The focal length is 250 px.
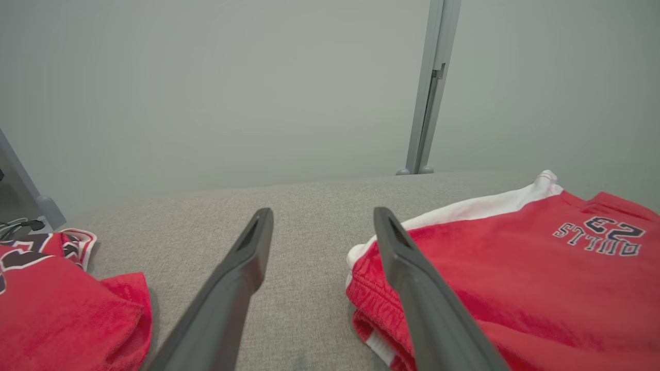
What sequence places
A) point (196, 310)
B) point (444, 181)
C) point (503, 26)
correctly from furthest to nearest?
point (503, 26) > point (444, 181) > point (196, 310)

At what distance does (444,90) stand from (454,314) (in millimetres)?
676

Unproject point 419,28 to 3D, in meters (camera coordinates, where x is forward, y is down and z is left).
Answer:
(0.531, -0.365, -0.192)

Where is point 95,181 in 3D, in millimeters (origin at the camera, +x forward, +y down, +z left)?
(620, -42, 596)

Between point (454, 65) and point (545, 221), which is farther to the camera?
point (454, 65)

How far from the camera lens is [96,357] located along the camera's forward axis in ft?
0.424

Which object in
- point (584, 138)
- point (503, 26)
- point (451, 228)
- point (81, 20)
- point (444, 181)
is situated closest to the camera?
point (451, 228)

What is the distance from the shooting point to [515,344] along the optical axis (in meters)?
0.117

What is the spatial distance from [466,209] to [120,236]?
0.367m

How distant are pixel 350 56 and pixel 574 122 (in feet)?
2.208

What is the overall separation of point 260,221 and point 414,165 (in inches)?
26.81

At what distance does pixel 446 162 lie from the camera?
2.364 feet

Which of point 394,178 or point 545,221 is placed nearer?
point 545,221

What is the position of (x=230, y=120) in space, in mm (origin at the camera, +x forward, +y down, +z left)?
(585, -181, 232)

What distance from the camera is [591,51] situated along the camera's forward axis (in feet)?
1.928

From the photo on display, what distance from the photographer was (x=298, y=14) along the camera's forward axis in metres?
0.495

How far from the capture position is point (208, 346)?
5.4 cm

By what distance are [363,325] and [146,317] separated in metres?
0.146

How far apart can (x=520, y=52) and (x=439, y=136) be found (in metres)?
0.260

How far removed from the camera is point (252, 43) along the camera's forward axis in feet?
1.679

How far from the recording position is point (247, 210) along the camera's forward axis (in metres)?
0.312

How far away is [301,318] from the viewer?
0.180 meters

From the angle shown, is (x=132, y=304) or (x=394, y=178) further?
(x=394, y=178)
